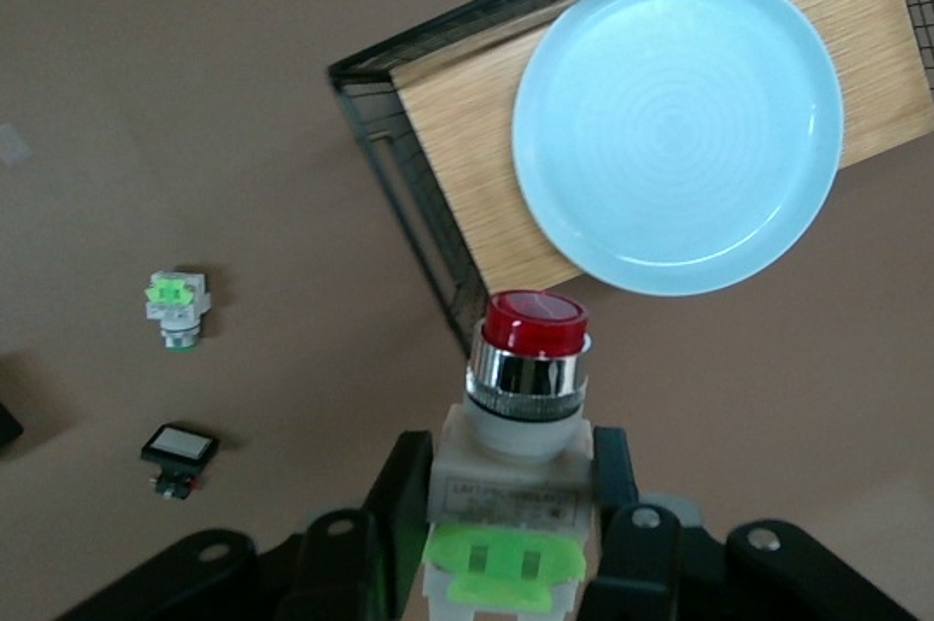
Prompt: In the real world, how wide is the red button near x=527, y=323?
Response: 2 cm

Prompt: For this photo, is the red button near x=527, y=323 or the light blue plate near x=677, y=133 closer to the camera?
(a) the light blue plate (b) the red button
Response: b

